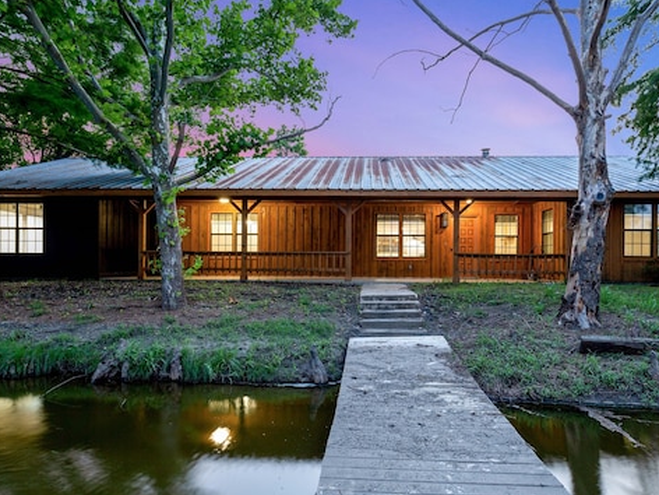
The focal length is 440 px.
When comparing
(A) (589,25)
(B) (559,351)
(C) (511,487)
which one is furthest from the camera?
(A) (589,25)

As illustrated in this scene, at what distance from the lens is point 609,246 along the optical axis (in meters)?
13.1

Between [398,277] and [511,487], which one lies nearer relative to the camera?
[511,487]

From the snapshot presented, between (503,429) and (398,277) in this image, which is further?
(398,277)

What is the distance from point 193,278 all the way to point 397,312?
767cm

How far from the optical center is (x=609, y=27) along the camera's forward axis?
9.53m

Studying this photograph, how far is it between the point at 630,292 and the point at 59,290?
14091 millimetres

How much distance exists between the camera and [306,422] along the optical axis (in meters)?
4.95

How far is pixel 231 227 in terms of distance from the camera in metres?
15.1

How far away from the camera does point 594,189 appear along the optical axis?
278 inches

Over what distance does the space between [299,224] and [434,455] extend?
40.5 ft

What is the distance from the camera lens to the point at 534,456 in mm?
2993

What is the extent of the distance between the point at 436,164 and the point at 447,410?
554 inches

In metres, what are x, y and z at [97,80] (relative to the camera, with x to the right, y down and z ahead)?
(-4.39, -3.14, 8.54)

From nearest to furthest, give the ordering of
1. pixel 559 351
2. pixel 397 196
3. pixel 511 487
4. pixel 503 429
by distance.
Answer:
1. pixel 511 487
2. pixel 503 429
3. pixel 559 351
4. pixel 397 196

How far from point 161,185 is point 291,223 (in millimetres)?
6464

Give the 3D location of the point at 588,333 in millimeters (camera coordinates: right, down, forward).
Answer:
(4167, 1387, 6858)

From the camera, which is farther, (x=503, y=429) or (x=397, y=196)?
(x=397, y=196)

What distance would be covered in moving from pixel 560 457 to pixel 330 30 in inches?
408

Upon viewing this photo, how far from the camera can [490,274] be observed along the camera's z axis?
42.5 feet

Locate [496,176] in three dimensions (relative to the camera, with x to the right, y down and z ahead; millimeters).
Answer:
(5399, -2257, 14096)

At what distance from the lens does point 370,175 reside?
14315 mm

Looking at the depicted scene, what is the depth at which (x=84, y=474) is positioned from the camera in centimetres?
384
